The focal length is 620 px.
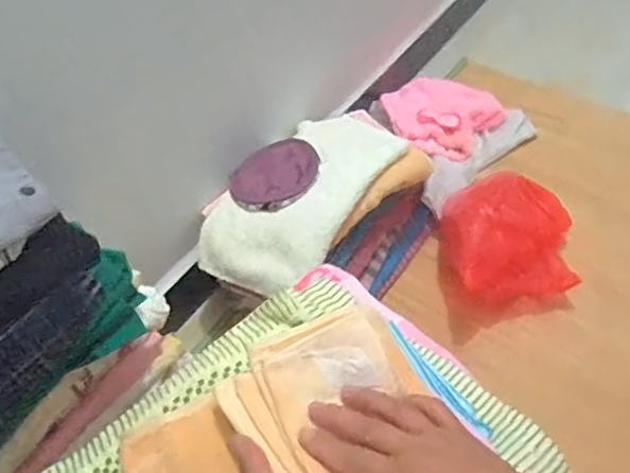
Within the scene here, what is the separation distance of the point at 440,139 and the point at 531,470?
73.6 centimetres

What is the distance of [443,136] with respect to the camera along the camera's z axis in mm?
1135

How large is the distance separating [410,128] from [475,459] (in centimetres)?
85.0

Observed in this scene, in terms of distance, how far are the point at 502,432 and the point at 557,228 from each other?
0.501m

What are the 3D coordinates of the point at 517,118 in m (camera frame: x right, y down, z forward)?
(0.386, -0.226, 1.189)

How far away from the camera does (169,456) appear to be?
1.508 ft

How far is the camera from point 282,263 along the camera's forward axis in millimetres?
860

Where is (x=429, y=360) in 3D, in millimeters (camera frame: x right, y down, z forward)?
(108, 117, 590)

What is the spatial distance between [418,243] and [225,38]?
0.595m

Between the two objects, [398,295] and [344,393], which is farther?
[398,295]

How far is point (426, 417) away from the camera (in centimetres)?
42.3

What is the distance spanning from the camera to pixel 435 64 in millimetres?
1382

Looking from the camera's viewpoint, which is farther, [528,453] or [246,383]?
[528,453]

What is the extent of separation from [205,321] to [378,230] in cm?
31.3

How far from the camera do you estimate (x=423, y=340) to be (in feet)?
2.003

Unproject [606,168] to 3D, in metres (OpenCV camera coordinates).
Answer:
(0.578, -0.136, 1.237)

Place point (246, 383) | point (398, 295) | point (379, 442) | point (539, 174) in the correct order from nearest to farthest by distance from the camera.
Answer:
point (379, 442) → point (246, 383) → point (398, 295) → point (539, 174)

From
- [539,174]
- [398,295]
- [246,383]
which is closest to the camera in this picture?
[246,383]

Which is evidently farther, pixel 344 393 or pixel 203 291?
pixel 203 291

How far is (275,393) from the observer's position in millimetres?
450

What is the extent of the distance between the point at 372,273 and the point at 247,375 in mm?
521

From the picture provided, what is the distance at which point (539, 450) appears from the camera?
509 millimetres

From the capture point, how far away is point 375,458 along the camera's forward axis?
393mm
